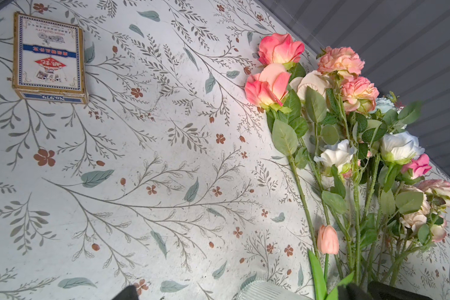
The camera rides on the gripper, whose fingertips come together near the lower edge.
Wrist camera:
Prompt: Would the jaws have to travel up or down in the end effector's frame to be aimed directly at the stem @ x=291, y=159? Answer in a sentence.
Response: Shift down.

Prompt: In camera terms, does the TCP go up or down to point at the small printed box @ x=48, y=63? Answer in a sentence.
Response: Shift up.

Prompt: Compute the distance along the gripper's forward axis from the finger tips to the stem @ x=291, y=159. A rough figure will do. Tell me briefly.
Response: Something like 269 millimeters.

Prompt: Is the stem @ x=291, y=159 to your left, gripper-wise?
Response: No

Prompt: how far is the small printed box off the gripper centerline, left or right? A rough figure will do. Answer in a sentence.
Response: That's 206 millimeters left.

